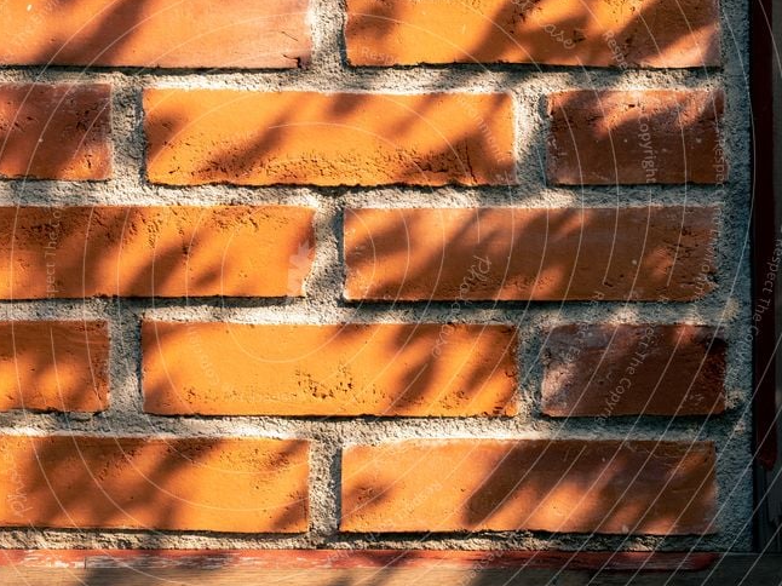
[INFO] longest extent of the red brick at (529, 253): 0.234 metres.
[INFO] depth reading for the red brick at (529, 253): 0.762 metres.
